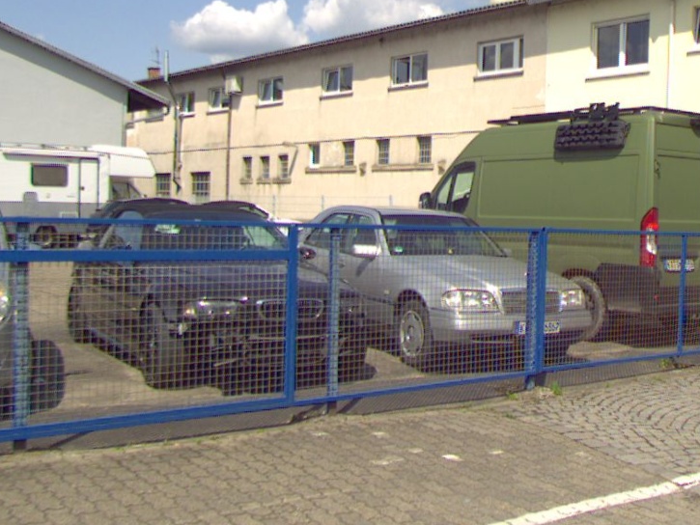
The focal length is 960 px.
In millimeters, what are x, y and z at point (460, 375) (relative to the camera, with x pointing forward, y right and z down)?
(7925, 923, 900)

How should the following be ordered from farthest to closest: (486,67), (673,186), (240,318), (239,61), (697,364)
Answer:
(239,61), (486,67), (673,186), (697,364), (240,318)

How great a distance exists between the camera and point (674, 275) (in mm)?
9913

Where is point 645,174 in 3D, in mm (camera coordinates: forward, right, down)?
(9906, 3142, -897)

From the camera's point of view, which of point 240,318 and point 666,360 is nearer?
point 240,318

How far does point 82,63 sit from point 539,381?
29.6 metres

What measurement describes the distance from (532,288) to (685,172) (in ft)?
11.8

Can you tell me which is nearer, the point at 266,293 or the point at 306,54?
the point at 266,293

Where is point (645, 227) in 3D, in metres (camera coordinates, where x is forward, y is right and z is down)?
(9.91, 3.14, -0.35)

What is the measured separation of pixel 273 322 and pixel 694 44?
19.1 meters

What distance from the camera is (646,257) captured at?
8339 mm

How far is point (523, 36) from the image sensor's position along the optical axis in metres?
27.0

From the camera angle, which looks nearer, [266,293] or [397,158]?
[266,293]

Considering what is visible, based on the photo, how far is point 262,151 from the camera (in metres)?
38.7

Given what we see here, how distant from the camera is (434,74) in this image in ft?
98.6

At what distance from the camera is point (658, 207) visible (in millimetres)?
9860

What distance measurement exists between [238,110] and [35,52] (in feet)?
29.7

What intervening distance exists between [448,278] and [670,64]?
16.9 m

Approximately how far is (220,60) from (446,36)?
531 inches

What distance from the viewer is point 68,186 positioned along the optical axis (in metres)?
27.4

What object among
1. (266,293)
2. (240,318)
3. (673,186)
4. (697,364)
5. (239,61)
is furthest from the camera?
(239,61)

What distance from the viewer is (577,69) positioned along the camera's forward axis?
82.7ft

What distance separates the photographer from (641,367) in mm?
8792
